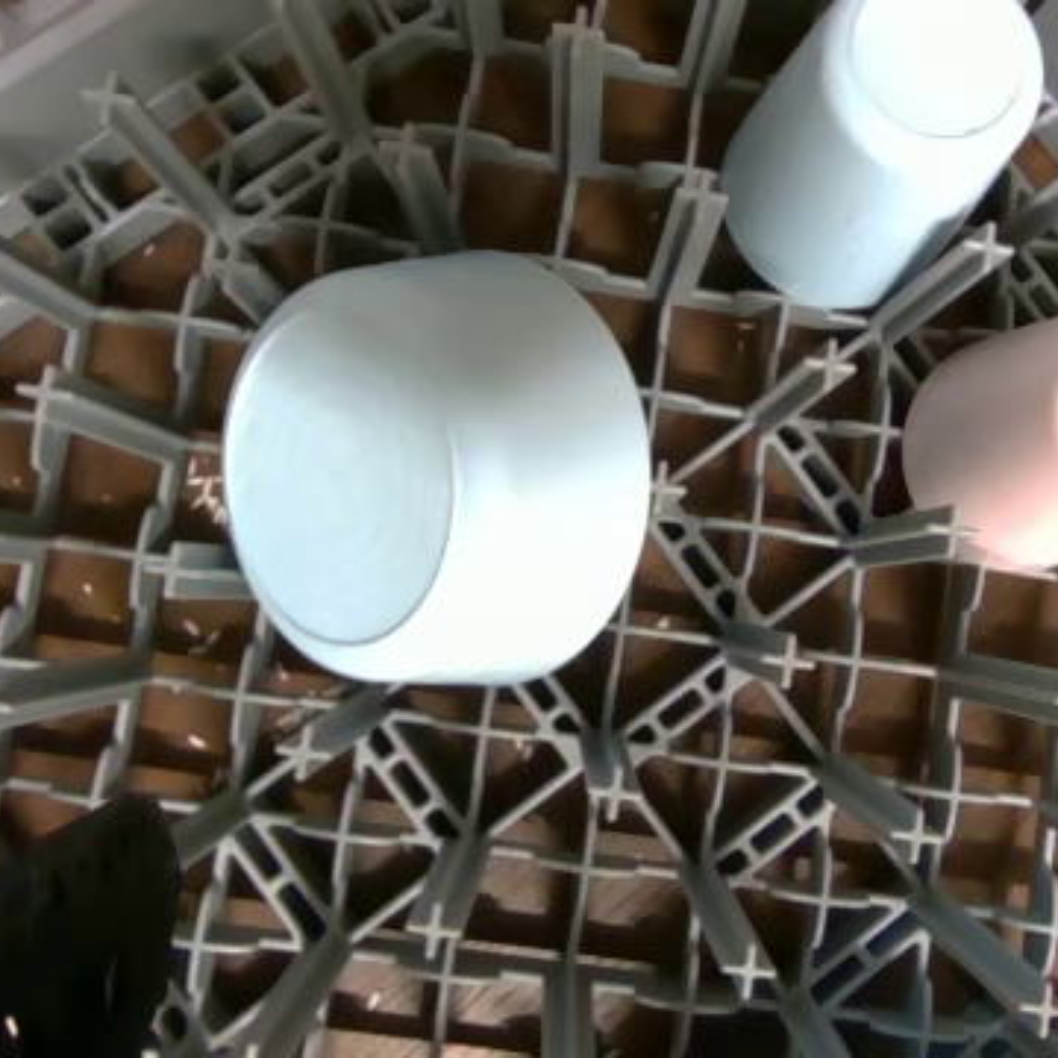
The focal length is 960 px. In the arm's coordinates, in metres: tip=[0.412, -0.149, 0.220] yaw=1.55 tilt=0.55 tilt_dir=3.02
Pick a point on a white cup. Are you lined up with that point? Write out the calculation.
White cup: at (436, 430)
Going straight down, the gripper lands at: (587, 710)
Error right in the picture ≈ -0.035 m
Error up in the picture ≈ 0.067 m
Picture right, in the arm's axes = (cos(yaw), sin(yaw)) = (cos(1.55), sin(1.55)) = (0.021, 1.000)
Picture up, in the arm's axes = (-sin(yaw), cos(yaw)) = (-1.000, 0.021)
Move = error right · picture right + error up · picture up = -0.035 · (0.021, 1.000) + 0.067 · (-1.000, 0.021) = (-0.068, -0.034) m
Target = tip + move = (0.412, -0.149) + (-0.068, -0.034) = (0.344, -0.183) m
Distance to move = √((-0.068)² + (-0.034)²) = 0.076 m
Lined up (within 0.02 m)? 0.076 ≥ 0.02, so no
